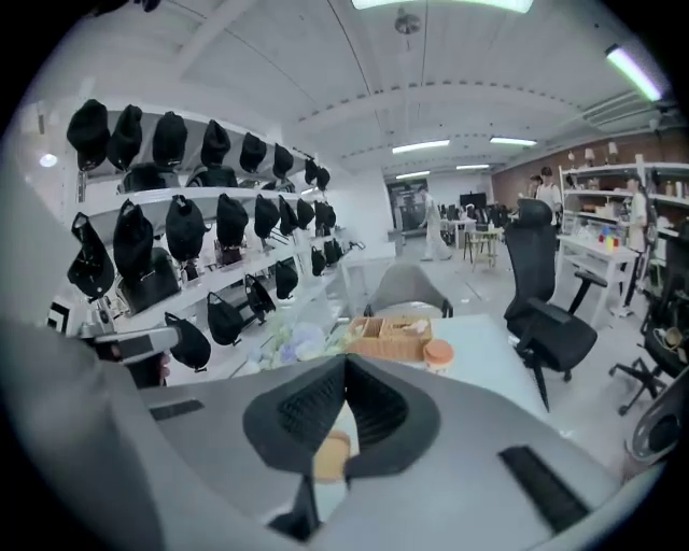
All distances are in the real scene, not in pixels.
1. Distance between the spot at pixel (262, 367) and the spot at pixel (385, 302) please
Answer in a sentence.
A string stretched from the spot at pixel (262, 367) to the spot at pixel (385, 302) would measure 88 cm.
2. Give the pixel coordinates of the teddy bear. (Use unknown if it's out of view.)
unknown
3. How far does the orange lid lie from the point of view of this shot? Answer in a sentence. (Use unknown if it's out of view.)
The range from the camera to the orange lid is 38 cm.
